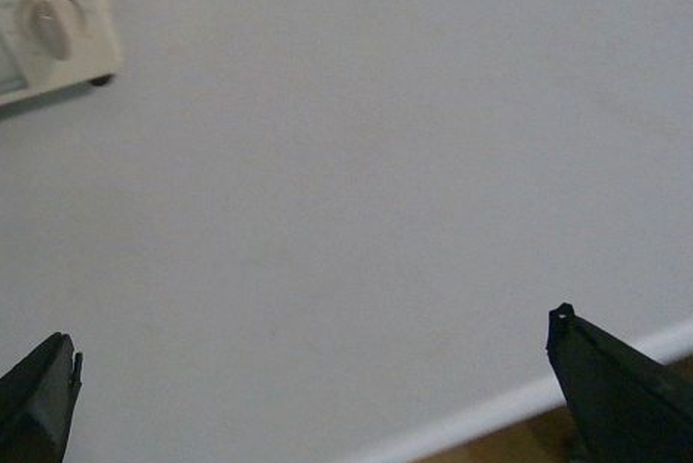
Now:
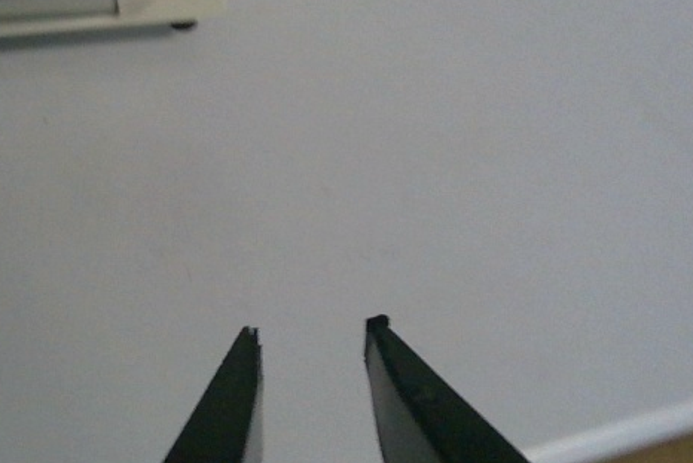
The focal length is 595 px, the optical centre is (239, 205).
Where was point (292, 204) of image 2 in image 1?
[200, 228]
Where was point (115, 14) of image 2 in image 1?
[25, 87]
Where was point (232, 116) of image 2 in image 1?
[147, 156]
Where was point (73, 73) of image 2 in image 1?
[8, 143]
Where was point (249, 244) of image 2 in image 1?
[159, 271]
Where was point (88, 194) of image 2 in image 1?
[20, 248]
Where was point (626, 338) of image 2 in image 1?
[529, 308]
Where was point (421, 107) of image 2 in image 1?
[327, 114]
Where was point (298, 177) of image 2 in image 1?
[206, 202]
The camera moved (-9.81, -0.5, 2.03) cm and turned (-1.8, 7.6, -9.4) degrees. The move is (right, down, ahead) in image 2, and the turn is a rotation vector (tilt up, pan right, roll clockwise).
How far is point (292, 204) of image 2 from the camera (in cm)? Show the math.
Match in image 1: (200, 228)
Lens distortion: small
With the camera's turn undone = (200, 228) rotated by (1.8, -7.6, 9.4) degrees = (118, 196)
Shift in x = 118 − 292 = -174 px
Pixels from centre = 118 − 239 = -121 px
Depth = (focal length × move right − pixels from centre × move ahead) / shift = (595 × (-9.81) − (-121) × 2.03) / (-174) = (-5836.95 − (-245.63)) / (-174) = -5591.32 / (-174) = 32.1 cm
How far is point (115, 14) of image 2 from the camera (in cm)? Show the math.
Match in image 1: (25, 87)
Lens distortion: small
With the camera's turn undone = (25, 87) rotated by (1.8, -7.6, 9.4) degrees = (-45, 18)
Shift in x = -45 − 115 = -160 px
Pixels from centre = -45 − 239 = -284 px
Depth = (focal length × move right − pixels from centre × move ahead) / shift = (595 × (-9.81) − (-284) × 2.03) / (-160) = (-5836.95 − (-576.52)) / (-160) = -5260.43 / (-160) = 32.9 cm
